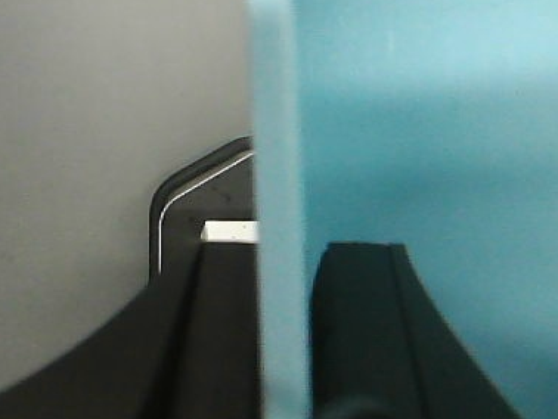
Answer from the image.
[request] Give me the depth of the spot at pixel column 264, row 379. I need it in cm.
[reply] 8 centimetres.
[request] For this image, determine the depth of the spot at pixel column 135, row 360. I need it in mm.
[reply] 80 millimetres.
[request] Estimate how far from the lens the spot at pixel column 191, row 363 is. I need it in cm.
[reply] 9 centimetres.
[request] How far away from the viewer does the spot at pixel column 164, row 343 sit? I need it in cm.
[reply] 8 centimetres.
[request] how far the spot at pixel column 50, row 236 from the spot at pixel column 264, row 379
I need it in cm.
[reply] 103 centimetres.
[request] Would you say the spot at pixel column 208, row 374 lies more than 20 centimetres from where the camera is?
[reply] No.
